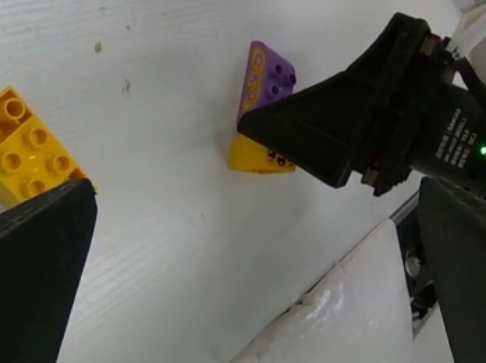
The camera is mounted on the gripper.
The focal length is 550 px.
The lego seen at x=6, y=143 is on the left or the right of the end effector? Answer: left
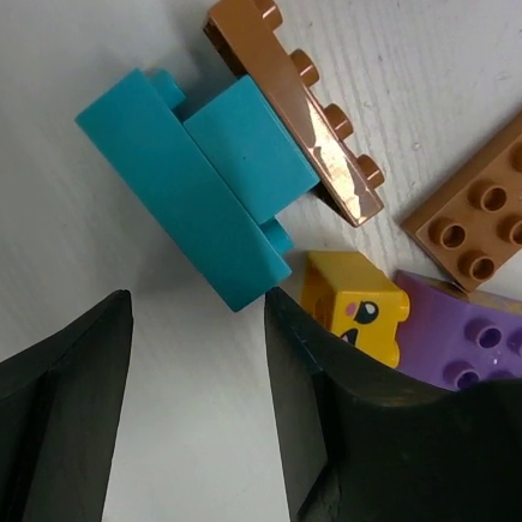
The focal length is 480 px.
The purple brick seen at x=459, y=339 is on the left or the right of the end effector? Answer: right
